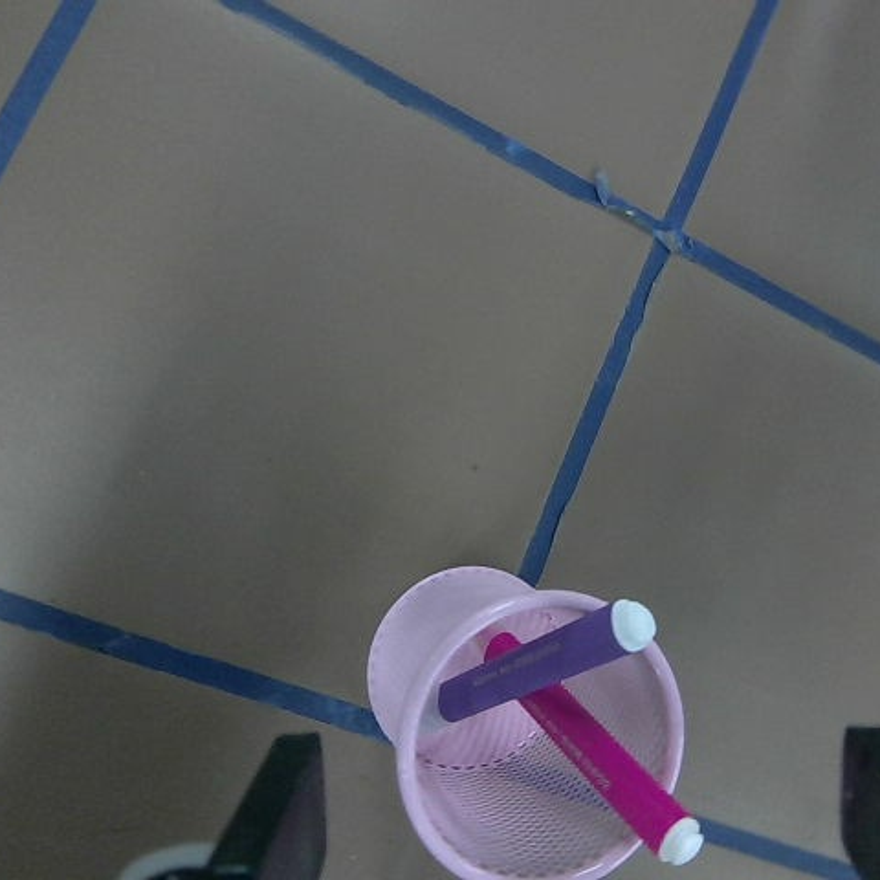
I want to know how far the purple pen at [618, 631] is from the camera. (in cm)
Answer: about 24.4 centimeters
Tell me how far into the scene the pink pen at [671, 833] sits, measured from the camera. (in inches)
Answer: about 9.7 inches
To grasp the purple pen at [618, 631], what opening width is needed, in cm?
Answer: about 1.4 centimeters
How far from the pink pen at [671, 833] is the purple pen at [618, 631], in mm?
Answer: about 61 millimeters
